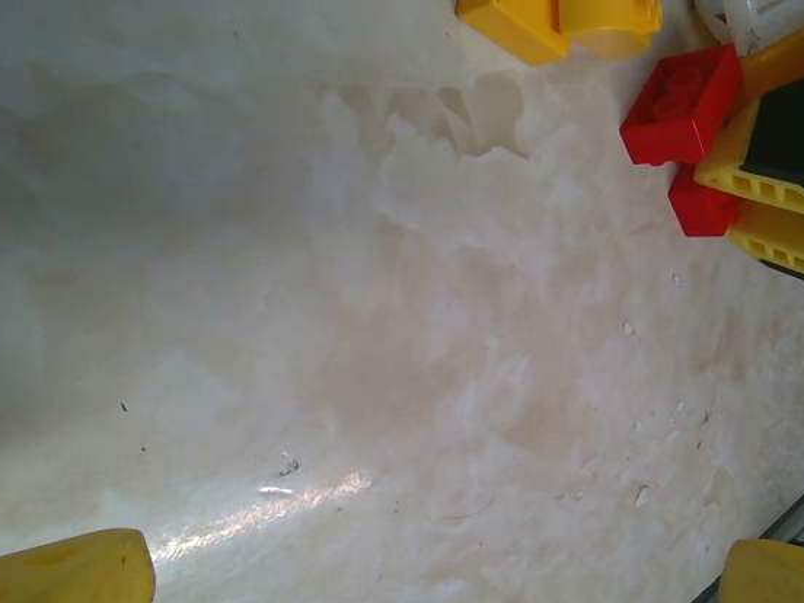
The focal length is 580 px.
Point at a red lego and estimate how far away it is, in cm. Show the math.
Location: (680, 109)
Endpoints: (651, 164), (715, 46)
Apparent span = sqrt((715 - 651)^2 + (164 - 46)^2) = 134 px
Actual span ≈ 5.4 cm
Distance = focal length * actual span / apparent span = 580 * 5.4 / 134 = 23.4 cm
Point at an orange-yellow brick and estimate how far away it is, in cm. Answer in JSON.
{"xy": [519, 25], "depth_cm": 17.2}
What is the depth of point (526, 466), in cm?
23.1
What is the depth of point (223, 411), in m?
0.142
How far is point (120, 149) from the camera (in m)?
0.118
